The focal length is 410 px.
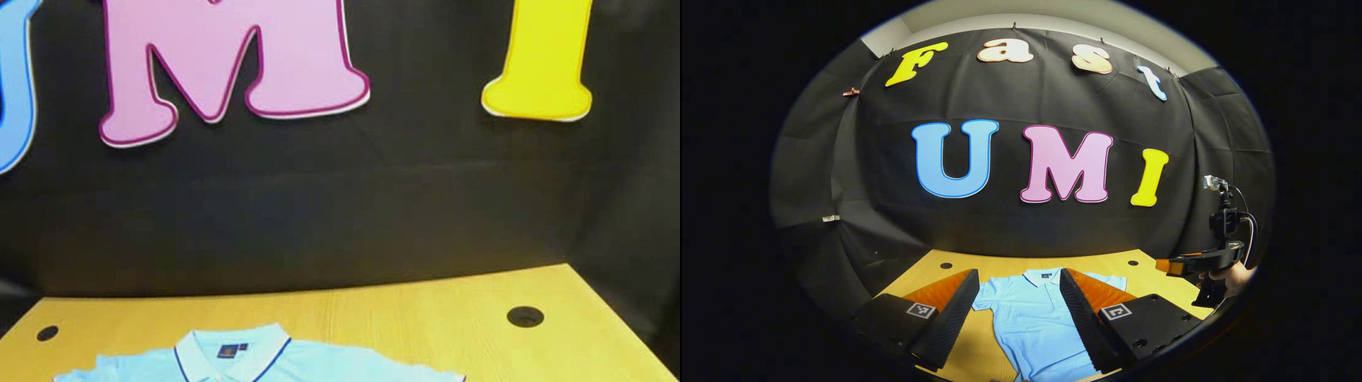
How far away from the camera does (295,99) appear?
47.8 cm

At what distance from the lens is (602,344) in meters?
0.40

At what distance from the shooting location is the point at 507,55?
0.46 metres

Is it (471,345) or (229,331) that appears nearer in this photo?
(471,345)

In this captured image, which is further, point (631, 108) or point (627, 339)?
point (631, 108)

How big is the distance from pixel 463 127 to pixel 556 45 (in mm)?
187

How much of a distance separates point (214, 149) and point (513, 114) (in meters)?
0.40

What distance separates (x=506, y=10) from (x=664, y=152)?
0.36 m

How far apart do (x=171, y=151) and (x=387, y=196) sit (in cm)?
30.8

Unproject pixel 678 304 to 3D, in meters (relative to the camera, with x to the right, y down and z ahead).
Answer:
(0.587, 0.217, 0.481)

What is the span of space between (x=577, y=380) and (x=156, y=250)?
64.7 cm

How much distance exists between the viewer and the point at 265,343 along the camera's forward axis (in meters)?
0.51

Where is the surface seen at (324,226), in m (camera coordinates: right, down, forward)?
(-0.023, 0.057, 0.578)

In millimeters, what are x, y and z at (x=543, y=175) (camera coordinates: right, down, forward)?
(298, -30, 531)

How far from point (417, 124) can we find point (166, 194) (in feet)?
1.20

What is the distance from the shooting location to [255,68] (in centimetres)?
46.2

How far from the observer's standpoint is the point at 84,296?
676 mm

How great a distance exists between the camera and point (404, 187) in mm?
544

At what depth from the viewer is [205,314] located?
0.62m

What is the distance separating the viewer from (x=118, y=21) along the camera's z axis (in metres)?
0.42

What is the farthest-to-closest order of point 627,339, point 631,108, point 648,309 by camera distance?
point 648,309 → point 631,108 → point 627,339

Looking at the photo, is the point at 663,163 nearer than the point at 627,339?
No

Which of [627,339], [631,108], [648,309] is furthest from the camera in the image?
[648,309]
